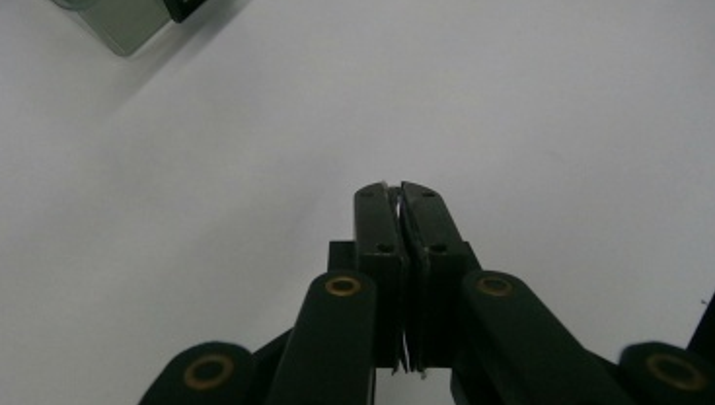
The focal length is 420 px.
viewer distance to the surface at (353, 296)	7 centimetres
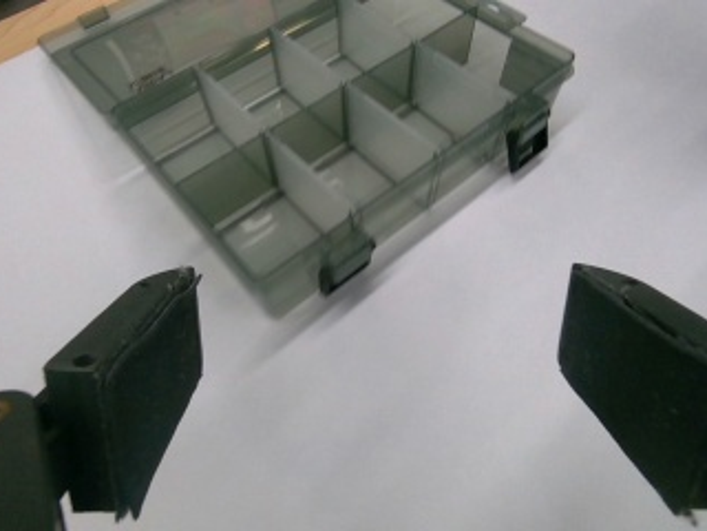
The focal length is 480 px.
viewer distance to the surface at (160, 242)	24 centimetres
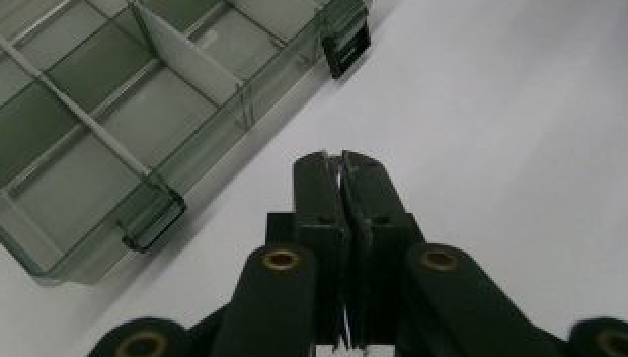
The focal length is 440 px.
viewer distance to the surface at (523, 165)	21 centimetres
